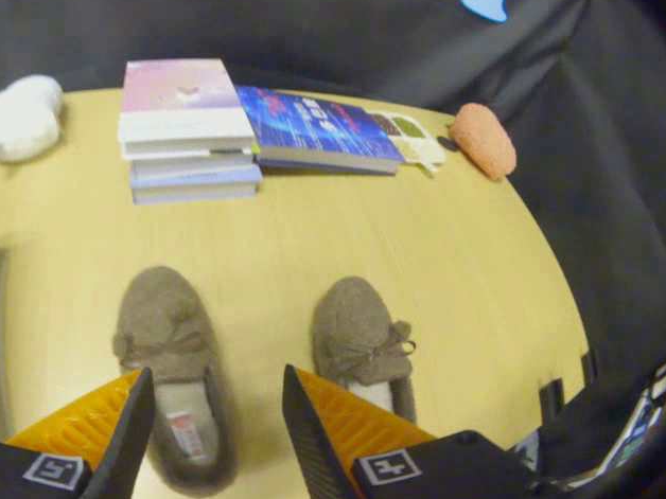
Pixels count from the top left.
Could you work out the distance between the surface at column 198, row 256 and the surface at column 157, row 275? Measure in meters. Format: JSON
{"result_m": 0.08}
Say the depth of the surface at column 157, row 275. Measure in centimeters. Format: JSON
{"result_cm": 27}
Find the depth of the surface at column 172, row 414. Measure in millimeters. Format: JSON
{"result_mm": 199}
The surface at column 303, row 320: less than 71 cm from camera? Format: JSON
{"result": true}
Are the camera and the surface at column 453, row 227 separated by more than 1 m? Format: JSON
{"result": false}
